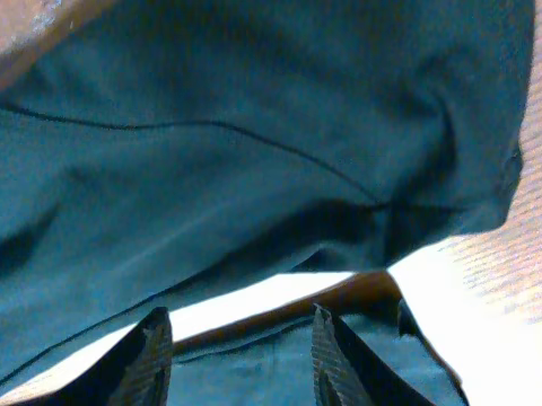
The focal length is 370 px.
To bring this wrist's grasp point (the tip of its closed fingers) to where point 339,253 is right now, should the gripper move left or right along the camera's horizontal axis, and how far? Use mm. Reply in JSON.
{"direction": "right", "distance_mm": 37}

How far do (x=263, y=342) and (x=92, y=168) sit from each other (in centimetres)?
12.8

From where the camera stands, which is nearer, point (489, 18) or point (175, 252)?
point (489, 18)

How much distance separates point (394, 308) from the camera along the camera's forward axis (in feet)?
0.606

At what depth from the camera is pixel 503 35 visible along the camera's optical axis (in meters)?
0.117

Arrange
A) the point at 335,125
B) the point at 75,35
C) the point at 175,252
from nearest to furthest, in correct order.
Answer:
the point at 75,35 < the point at 335,125 < the point at 175,252

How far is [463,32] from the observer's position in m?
0.116

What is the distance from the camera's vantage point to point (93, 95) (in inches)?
4.72

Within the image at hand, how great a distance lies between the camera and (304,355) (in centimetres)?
20.8

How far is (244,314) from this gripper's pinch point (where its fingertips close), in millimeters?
99

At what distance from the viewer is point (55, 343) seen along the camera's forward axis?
192 millimetres

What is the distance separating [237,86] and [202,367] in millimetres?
166

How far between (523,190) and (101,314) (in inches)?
7.74

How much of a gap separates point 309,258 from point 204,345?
88 millimetres

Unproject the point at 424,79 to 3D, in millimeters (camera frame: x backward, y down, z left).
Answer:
(-124, -41, -50)

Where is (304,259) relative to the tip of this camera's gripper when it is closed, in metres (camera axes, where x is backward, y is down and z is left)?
(-0.068, -0.009, -0.022)

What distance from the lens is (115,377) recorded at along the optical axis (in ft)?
0.203

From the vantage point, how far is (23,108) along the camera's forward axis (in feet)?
0.397

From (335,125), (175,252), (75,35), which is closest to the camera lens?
(75,35)

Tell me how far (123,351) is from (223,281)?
100 mm

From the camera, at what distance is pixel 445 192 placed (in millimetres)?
147

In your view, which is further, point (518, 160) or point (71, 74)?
point (518, 160)

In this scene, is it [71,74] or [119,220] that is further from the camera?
[119,220]

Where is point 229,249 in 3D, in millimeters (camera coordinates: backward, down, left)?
(-163, 21, 19)

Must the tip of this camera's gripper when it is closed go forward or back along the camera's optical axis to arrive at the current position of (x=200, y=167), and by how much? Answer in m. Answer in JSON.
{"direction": "forward", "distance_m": 0.044}

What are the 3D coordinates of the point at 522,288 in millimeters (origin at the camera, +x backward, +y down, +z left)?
(-186, 41, -121)

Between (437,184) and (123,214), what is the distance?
0.126 metres
